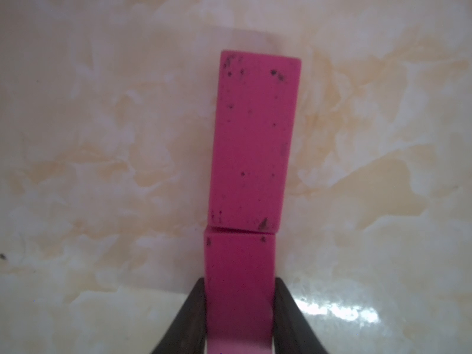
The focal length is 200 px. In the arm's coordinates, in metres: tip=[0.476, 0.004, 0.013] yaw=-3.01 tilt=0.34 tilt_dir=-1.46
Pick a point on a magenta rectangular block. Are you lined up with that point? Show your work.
Magenta rectangular block: at (238, 253)
Spot straight below the gripper: (240, 287)
Offset right in the image ≈ -0.001 m
Offset up in the image ≈ 0.024 m
Image right, in the arm's axes = (cos(yaw), sin(yaw)) = (cos(-3.01), sin(-3.01)) = (-0.991, -0.131)
Image up, in the arm's axes = (-sin(yaw), cos(yaw)) = (0.131, -0.991)
Move = offset right × image right + offset up × image up = -0.001 × (-0.991, -0.131) + 0.024 × (0.131, -0.991) = (0.004, -0.024) m
Goal = tip + move = (0.476, 0.004) + (0.004, -0.024) = (0.480, -0.020) m
Distance to move = √(0.004² + (-0.024)²) = 0.024 m
Lined up (within 0.02 m)? 0.024 ≥ 0.02, so no
